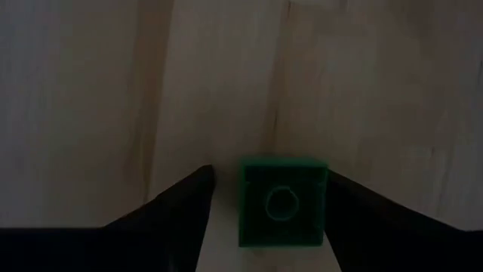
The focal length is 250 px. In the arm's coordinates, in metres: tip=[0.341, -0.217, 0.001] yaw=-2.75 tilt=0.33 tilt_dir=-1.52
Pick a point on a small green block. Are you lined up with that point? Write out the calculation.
Small green block: pixel (283, 202)
Spot straight below the gripper: (265, 180)
Gap right in the image ≈ 0.001 m
Gap up in the image ≈ -0.003 m
Image right, in the arm's axes = (cos(yaw), sin(yaw)) = (cos(-2.75), sin(-2.75)) = (-0.924, -0.382)
Image up, in the arm's axes = (-sin(yaw), cos(yaw)) = (0.382, -0.924)
Move = gap right × image right + gap up × image up = 0.001 × (-0.924, -0.382) + (-0.003) × (0.382, -0.924) = (-0.002, 0.002) m
Target = tip + move = (0.341, -0.217) + (-0.002, 0.002) = (0.339, -0.215) m
Length of the move = √((-0.002)² + 0.002²) = 0.003 m
Lined up (within 0.02 m)? 0.003 < 0.02, so yes
